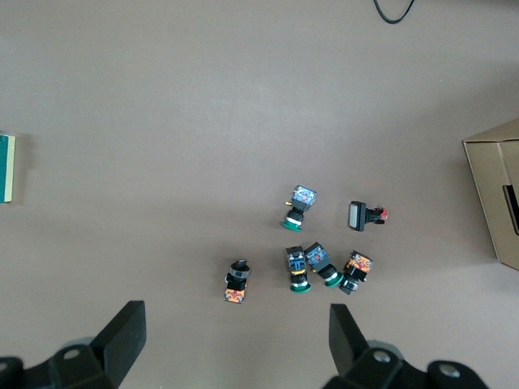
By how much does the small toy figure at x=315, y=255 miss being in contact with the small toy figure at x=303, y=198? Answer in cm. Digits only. 3.9
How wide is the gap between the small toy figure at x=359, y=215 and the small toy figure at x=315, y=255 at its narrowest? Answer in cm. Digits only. 6.2
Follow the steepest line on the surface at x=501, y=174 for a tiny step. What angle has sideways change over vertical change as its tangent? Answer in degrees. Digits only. 4
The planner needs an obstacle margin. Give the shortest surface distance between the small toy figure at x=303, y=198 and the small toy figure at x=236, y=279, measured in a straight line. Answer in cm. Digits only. 9.6
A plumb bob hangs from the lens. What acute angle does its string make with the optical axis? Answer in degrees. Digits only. 7
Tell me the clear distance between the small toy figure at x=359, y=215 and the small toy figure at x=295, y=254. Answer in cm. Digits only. 9.5
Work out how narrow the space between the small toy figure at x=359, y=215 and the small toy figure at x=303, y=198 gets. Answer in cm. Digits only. 6.8
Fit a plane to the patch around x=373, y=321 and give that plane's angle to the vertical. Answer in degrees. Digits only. 90
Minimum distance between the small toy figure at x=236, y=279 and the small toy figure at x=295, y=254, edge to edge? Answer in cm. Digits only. 7.1
